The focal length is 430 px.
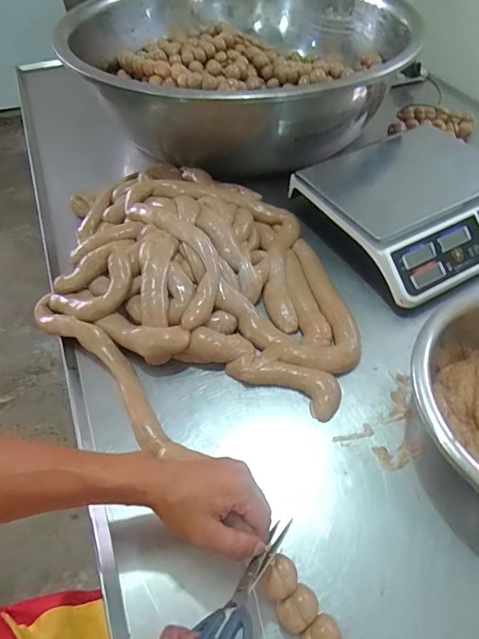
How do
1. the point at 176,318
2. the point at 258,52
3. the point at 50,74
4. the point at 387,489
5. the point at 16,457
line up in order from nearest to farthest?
the point at 16,457 → the point at 387,489 → the point at 176,318 → the point at 258,52 → the point at 50,74

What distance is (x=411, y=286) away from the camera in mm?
636

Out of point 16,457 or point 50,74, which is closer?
point 16,457

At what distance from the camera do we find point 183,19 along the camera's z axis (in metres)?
1.03

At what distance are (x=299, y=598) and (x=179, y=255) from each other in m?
0.46

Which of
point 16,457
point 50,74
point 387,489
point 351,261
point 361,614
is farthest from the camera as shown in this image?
point 50,74

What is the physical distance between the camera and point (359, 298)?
69.9cm

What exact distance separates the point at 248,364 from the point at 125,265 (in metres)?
0.24

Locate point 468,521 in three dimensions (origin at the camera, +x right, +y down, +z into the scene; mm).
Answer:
(284, 249, 528)

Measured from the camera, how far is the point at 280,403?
582 millimetres

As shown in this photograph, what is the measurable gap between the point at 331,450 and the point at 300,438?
0.04m

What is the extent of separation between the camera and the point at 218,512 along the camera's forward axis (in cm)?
39.6

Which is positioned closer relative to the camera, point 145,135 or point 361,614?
point 361,614

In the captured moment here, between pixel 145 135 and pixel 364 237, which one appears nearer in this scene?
pixel 364 237

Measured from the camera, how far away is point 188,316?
2.009ft

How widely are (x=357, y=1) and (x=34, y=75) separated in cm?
89.7

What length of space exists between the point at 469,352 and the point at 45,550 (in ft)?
4.05

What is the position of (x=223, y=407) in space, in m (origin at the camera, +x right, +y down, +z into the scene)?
(-0.020, 0.118, 0.588)

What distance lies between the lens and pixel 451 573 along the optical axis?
17.72 inches

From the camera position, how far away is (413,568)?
457mm

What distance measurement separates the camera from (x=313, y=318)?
2.107 feet

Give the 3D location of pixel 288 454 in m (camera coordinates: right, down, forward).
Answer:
(0.062, 0.170, 0.546)

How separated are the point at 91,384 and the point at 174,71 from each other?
755 mm
